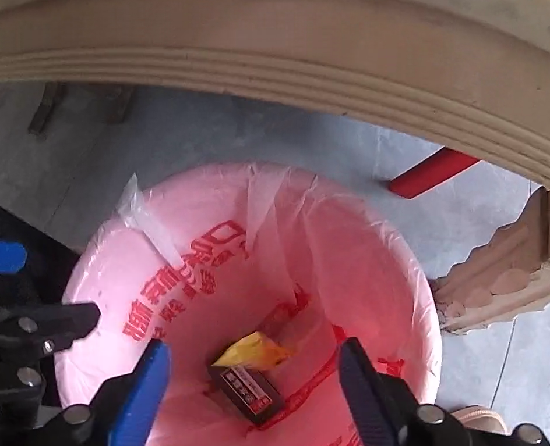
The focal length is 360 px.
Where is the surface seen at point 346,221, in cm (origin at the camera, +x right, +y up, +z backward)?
(4.9, 0.2, -24.2)

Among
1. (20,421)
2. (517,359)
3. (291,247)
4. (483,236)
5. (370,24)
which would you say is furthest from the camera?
(483,236)

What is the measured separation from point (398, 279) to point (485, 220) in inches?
15.43

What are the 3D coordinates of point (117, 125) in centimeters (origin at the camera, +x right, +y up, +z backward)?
(-31.1, 20.3, -65.3)

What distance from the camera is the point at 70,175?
2.028 feet

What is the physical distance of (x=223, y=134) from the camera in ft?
2.02

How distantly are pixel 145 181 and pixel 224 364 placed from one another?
1.134ft

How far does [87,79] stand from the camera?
201mm

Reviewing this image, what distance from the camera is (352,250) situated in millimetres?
263

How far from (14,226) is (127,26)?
0.20 m

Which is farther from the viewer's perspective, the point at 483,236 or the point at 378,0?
the point at 483,236

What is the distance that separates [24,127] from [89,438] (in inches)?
35.56

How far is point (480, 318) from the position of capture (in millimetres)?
345

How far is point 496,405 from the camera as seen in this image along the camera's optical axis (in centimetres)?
39.5

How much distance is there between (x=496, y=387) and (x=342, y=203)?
1.334 ft

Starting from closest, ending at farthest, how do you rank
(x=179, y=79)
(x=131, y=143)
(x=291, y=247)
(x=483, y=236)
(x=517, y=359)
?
(x=179, y=79) < (x=291, y=247) < (x=517, y=359) < (x=483, y=236) < (x=131, y=143)

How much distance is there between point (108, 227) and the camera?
0.796 ft

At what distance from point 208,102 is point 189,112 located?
0.04 m

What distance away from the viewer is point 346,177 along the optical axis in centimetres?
55.9

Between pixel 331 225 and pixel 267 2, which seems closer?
pixel 267 2

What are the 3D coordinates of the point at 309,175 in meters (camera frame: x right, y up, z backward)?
(0.024, 0.033, -0.246)

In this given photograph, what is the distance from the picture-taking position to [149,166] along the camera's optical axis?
23.72 inches

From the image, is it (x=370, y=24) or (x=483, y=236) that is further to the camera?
(x=483, y=236)
